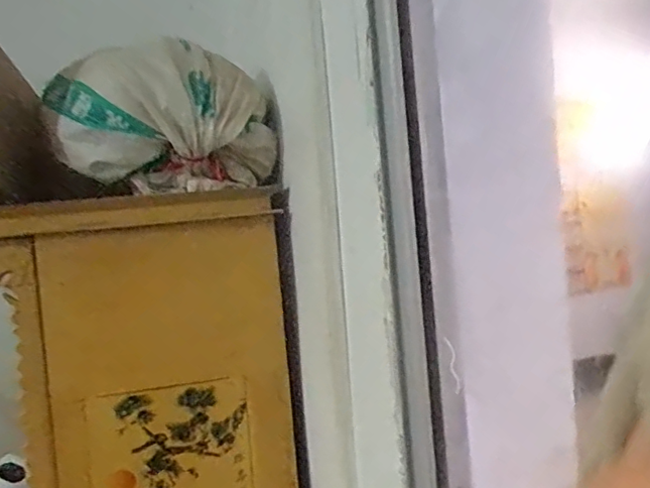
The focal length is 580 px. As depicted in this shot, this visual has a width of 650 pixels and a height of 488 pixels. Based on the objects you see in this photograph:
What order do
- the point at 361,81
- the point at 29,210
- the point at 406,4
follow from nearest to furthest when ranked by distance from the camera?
the point at 406,4 < the point at 361,81 < the point at 29,210

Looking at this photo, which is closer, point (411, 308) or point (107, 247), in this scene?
point (411, 308)

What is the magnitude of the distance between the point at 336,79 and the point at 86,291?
526 millimetres

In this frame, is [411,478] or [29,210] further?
[29,210]

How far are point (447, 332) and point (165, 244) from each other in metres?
0.55

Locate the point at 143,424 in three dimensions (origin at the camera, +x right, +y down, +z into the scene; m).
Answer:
(-0.283, 0.283, 0.913)

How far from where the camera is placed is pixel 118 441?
90.1 centimetres

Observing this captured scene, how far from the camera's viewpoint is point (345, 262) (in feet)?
2.22

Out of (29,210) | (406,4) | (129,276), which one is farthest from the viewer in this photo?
(129,276)

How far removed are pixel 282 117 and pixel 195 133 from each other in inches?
6.52

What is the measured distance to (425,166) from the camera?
519 mm

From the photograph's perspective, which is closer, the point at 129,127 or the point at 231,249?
the point at 129,127

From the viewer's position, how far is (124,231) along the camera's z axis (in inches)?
35.99

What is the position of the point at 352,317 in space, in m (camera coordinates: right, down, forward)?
(0.032, 0.087, 0.694)

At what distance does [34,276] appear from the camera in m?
0.89

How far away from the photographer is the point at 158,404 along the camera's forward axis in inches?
36.27

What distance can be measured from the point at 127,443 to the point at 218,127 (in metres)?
0.51

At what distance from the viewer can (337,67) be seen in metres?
0.66

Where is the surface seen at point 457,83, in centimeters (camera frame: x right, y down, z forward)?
(14.0, -17.1, 62.0)

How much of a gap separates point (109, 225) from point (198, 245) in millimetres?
140

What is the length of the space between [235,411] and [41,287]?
359 millimetres

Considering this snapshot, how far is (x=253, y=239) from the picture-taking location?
0.99 m

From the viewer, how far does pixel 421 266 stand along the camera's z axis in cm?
52.2
